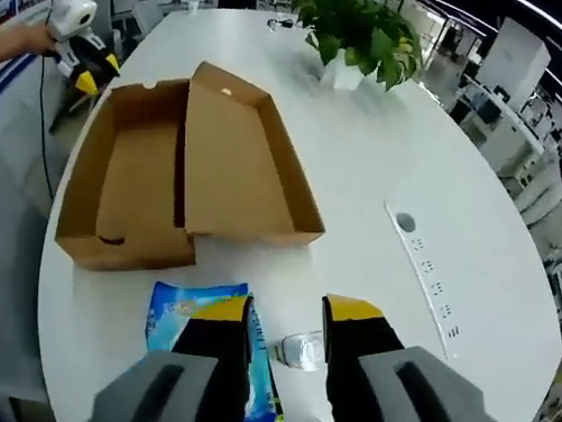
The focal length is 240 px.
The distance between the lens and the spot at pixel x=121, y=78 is 47.1 cm.
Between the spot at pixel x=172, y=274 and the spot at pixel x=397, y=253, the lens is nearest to the spot at pixel x=172, y=274.
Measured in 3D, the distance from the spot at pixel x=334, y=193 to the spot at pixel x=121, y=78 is 63.9 cm.
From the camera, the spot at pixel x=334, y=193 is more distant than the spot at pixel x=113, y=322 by 16.6 cm.
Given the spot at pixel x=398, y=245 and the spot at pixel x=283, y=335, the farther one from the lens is the spot at pixel x=398, y=245.
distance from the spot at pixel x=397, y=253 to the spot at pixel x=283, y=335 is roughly 21.1 cm
